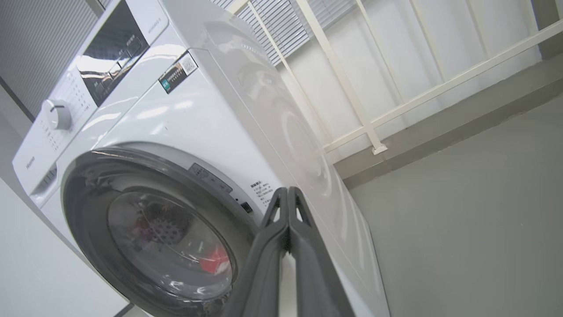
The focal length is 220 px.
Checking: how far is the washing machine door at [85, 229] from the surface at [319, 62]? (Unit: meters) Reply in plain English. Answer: The estimated distance from the surface at [319, 62] to the washing machine door at [85, 229] is 1.223 metres.
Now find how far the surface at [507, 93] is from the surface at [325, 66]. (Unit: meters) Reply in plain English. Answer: As the crow flies, the surface at [325, 66] to the surface at [507, 93] is 0.843 metres.
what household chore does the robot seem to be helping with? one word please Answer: laundry
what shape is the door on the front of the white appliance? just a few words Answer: round, like a circle
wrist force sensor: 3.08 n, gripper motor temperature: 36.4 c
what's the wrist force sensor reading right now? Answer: the wrist force sensor reads 3.08 n.
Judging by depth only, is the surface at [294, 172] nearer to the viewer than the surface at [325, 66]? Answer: Yes
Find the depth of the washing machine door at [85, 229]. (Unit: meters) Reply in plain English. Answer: In this image, the depth of the washing machine door at [85, 229] is roughly 0.440 metres.
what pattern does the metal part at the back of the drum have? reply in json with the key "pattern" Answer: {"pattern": "small dark holes"}
